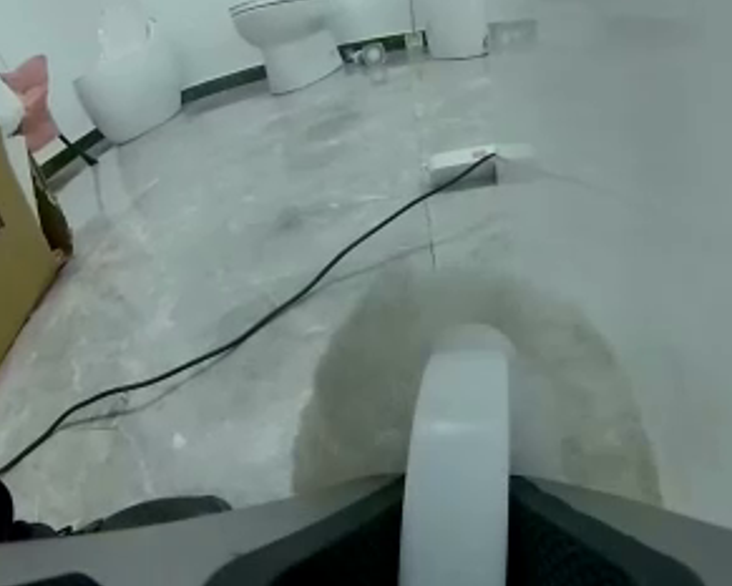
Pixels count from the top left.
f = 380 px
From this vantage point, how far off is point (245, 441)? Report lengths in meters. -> 0.381 m
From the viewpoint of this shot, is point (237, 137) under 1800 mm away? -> Yes
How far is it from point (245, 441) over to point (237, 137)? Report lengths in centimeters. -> 119.8 cm
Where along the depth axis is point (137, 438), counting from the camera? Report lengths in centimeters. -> 42.1 cm
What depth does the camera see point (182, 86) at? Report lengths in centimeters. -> 254.4 cm
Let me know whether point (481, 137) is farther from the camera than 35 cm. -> Yes
